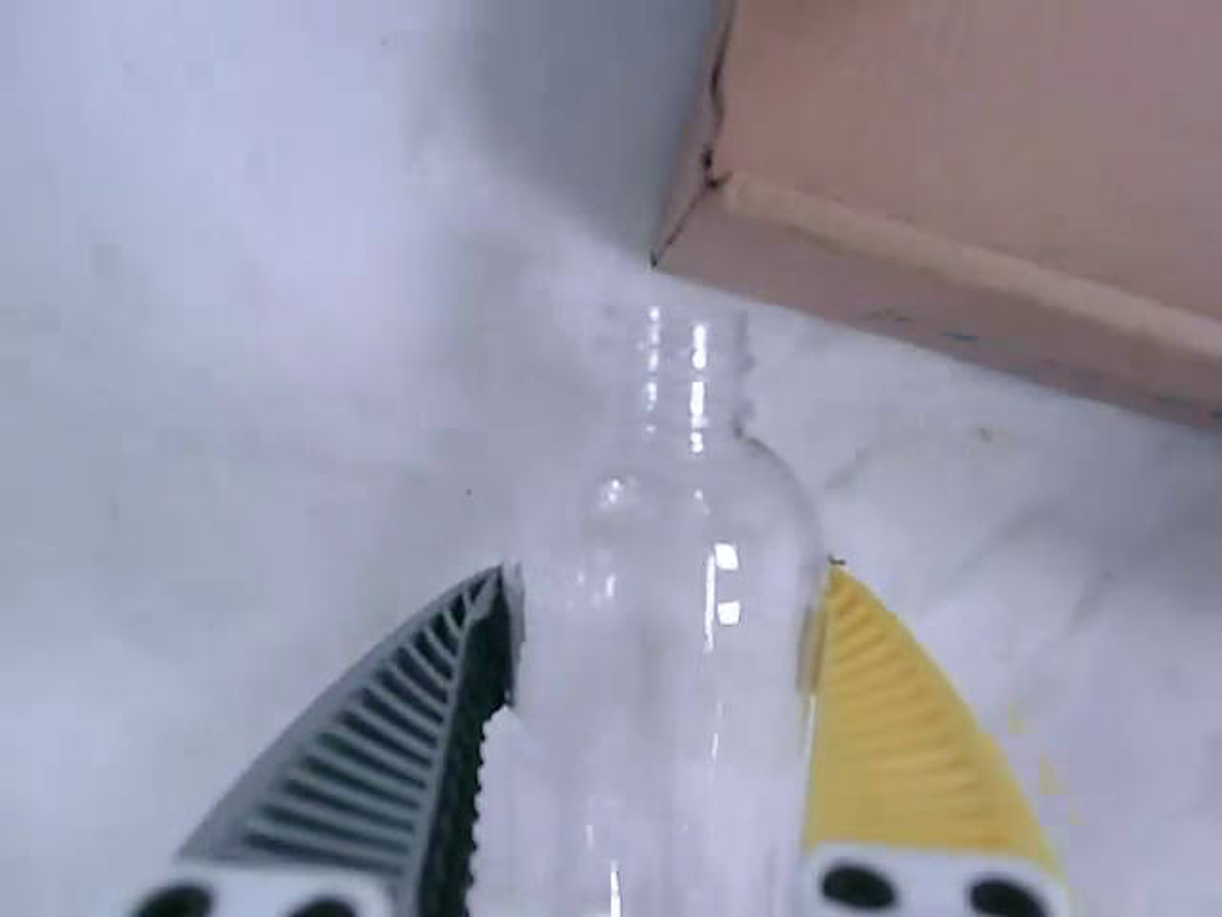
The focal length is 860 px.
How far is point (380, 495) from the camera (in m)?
0.151
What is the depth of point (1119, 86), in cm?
15.5
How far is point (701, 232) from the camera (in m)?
0.115
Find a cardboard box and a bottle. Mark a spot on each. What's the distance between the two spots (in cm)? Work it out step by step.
Cardboard box: pixel (974, 180), depth ≈ 15.3 cm
Bottle: pixel (673, 574), depth ≈ 12.3 cm
Gap across the image ≈ 8.6 cm
Depth gap = 15.3 − 12.3 = 3.0 cm
Distance = √(gap across the image² + depth gap²) = √(8.6² + 3.0²) = 9.1 cm
